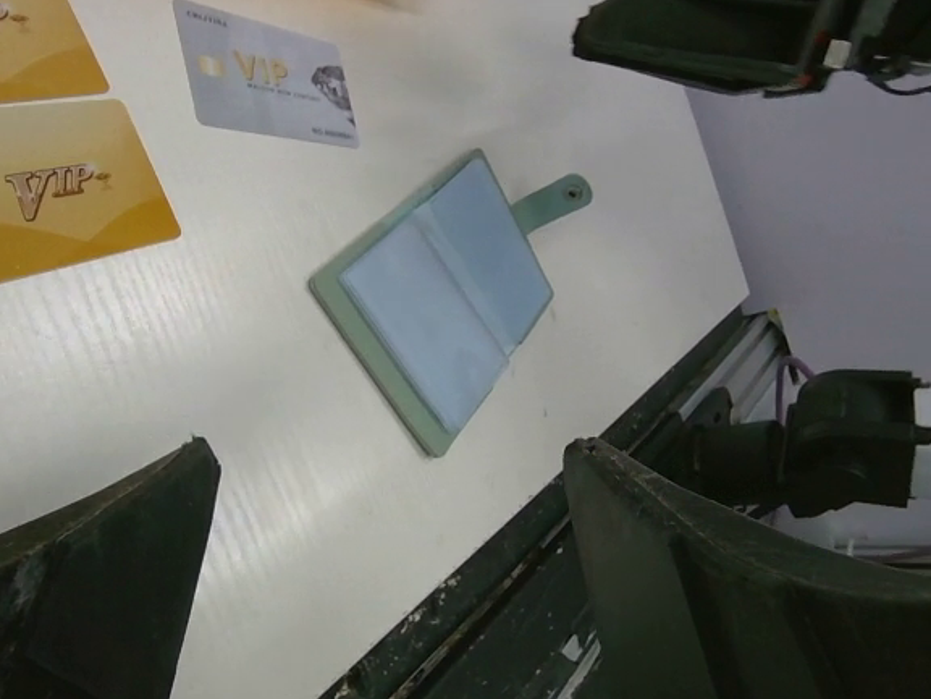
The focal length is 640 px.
> Would a gripper moving from the golden-tan card at (16,191) to the silvery VIP card at (261,78) need to go rightward in the frame?
yes
> Cutting the print down the middle and keeping only the left piece, would you still have most of the golden-tan card at (16,191)?
yes
> Which of the golden-tan card at (16,191) or the silvery VIP card at (261,78) would a wiper moving downward from the image's top border reach sooner?
the silvery VIP card
